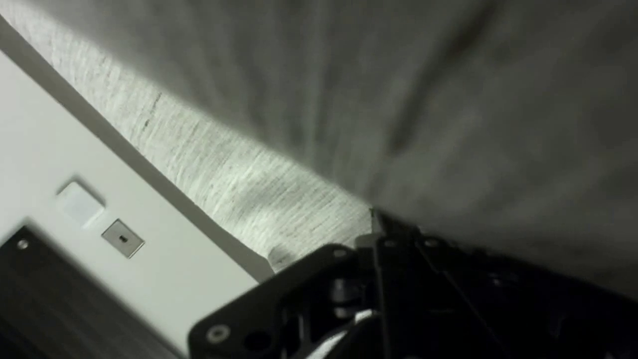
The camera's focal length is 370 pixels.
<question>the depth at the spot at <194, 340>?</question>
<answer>~3.3 inches</answer>
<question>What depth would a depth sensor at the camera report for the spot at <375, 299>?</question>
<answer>~4.8 inches</answer>
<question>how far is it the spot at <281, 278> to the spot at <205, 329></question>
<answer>~1.0 inches</answer>
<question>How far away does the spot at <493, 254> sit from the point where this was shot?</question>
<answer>~4.7 inches</answer>
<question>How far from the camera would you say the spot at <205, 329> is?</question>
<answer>~3.5 inches</answer>
